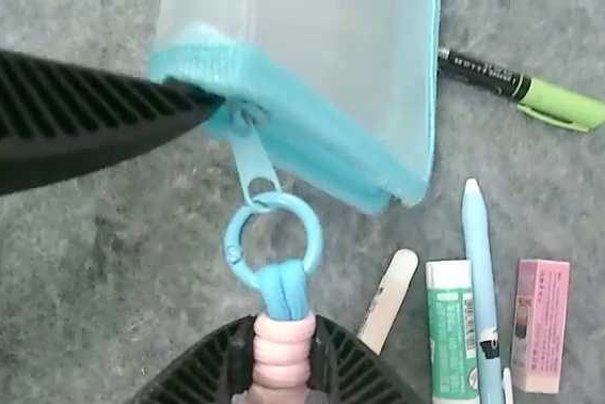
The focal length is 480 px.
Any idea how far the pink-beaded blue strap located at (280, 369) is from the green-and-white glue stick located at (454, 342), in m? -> About 0.112 m
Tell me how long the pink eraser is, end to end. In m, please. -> About 0.061 m
